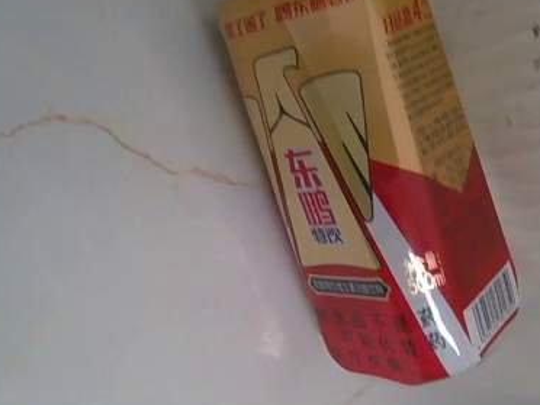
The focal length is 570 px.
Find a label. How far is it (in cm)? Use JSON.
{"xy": [373, 182], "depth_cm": 16.8}
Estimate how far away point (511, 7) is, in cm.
19.4
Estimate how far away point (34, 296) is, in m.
0.154
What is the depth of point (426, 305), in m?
0.179
